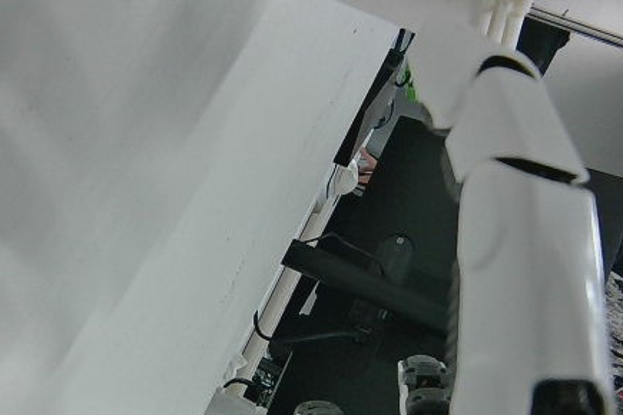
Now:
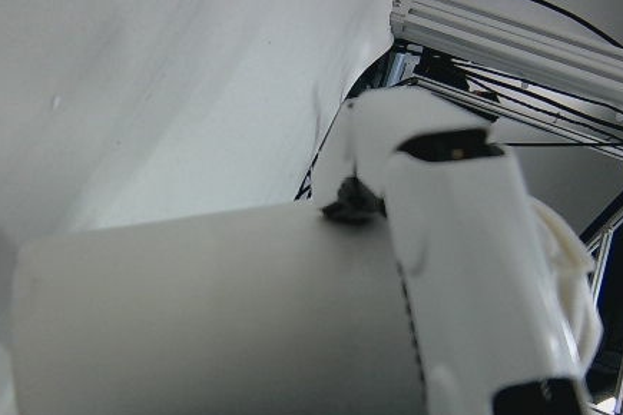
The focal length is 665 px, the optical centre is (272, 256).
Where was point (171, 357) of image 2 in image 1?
out of view
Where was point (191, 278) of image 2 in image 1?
out of view
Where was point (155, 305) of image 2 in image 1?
out of view
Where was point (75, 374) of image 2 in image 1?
out of view
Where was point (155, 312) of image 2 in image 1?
out of view
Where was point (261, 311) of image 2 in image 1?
out of view
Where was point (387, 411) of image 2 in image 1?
out of view
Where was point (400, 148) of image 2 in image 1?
on the gripper
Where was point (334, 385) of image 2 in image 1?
out of view
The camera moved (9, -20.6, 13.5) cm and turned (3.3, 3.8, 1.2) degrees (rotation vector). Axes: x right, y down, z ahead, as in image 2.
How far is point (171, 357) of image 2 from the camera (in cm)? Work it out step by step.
In image 1: out of view, so can't triangulate
Depth by eye ≈ 11.8 cm
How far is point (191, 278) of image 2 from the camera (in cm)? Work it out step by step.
In image 1: out of view, so can't triangulate
Depth by eye ≈ 12.2 cm
